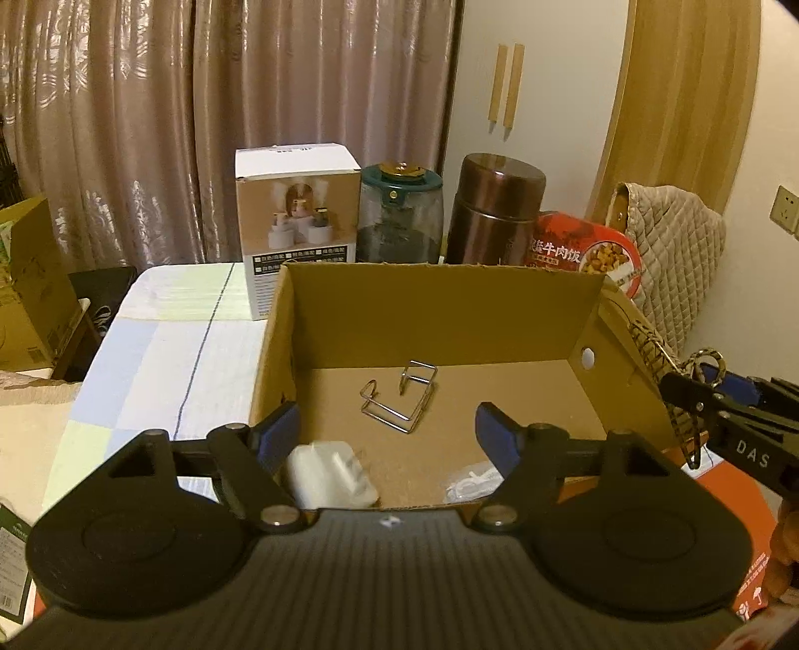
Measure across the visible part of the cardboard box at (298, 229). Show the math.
Physical size ≈ 13.0 cm
Edge pixels: (239, 234), (357, 226)
Size in the image = √((357 - 239)² + (234 - 226)²) = 118 px
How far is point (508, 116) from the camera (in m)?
0.789
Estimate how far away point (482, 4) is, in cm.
79.8
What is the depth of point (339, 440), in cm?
32.7
